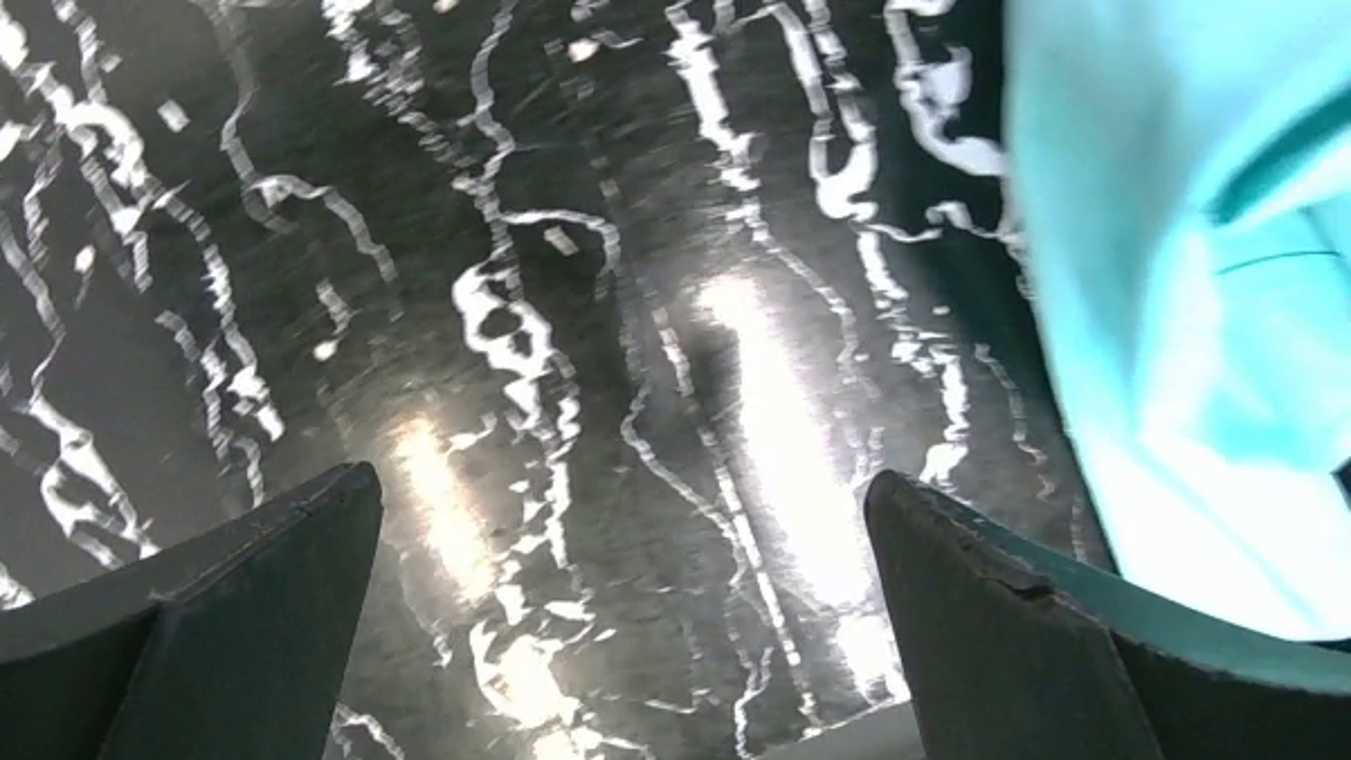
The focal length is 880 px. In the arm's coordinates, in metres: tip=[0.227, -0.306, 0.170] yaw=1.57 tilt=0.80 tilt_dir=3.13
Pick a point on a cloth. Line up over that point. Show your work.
Cloth: pixel (1212, 453)
Spot straight below the gripper: (624, 410)
Offset right in the picture ≈ 0.200 m
Offset up in the picture ≈ -0.012 m
Picture right, in the arm's axes = (cos(yaw), sin(yaw)) = (cos(1.57), sin(1.57)) = (0.001, 1.000)
Picture up, in the arm's axes = (-sin(yaw), cos(yaw)) = (-1.000, 0.001)
Move = offset right × picture right + offset up × picture up = 0.200 × (0.001, 1.000) + (-0.012) × (-1.000, 0.001) = (0.012, 0.200) m
Goal = tip + move = (0.227, -0.306) + (0.012, 0.200) = (0.239, -0.106) m
Length of the move = √(0.012² + 0.200²) = 0.200 m
Lined up before moving (within 0.02 m)? 0.200 ≥ 0.02, so no
